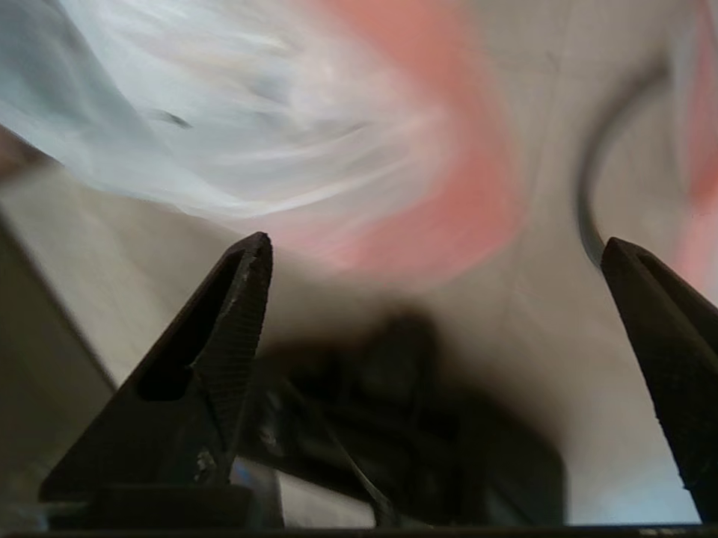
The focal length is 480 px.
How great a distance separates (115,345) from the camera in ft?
2.919

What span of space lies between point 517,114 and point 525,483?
0.421 meters

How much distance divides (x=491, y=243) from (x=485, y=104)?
14.1 cm

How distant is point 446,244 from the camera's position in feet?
1.654

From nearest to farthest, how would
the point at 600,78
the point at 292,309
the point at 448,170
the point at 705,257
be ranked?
the point at 705,257
the point at 600,78
the point at 448,170
the point at 292,309

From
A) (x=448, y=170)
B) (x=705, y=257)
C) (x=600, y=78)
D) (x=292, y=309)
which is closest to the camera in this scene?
(x=705, y=257)

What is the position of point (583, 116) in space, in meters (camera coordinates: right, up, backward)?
(0.186, 0.127, -0.382)

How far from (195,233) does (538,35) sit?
18.13 inches

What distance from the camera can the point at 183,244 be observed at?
654 mm

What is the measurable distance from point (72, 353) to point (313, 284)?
0.608 meters

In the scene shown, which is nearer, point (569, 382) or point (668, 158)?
point (668, 158)

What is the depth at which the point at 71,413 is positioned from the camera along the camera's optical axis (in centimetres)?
99.2

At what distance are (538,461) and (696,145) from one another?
41.4 centimetres

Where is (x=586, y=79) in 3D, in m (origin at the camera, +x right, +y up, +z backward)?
(0.181, 0.151, -0.365)

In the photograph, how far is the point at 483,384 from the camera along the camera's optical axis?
23.84 inches

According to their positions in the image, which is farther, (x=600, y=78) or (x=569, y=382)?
(x=569, y=382)

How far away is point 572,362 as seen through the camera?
1.748ft

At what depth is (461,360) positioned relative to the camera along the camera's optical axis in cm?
59.5

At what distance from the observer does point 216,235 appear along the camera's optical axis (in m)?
0.625

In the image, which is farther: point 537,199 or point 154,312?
point 154,312

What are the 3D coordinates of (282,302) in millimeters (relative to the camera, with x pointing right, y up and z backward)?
(-102, -45, -660)

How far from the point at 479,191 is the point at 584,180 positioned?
0.096 m

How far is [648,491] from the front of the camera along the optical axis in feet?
1.986
